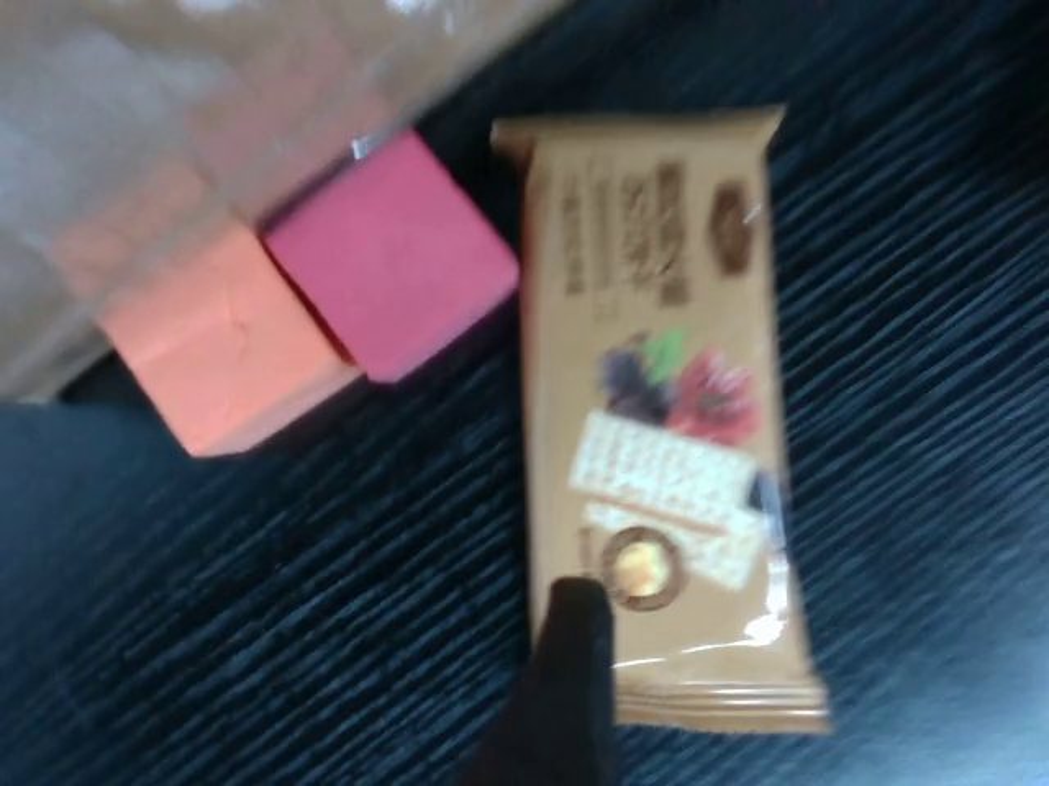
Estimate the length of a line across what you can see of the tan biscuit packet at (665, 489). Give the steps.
Physical size ~ 12.8 cm
Opposite edges: (637, 121), (684, 726)
Size in pixels = sqrt((684 - 637)**2 + (726 - 121)**2) = 607 px
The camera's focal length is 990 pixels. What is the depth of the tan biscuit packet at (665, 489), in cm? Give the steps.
Distance from the camera = focal length * physical size / size in pixels = 990 * 12.8 / 607 = 20.9 cm
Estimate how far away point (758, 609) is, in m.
0.205
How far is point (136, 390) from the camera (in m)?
0.229
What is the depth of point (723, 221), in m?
0.209
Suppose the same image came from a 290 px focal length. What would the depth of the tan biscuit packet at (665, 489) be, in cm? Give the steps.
Distance from the camera = focal length * physical size / size in pixels = 290 * 12.8 / 607 = 6.1 cm
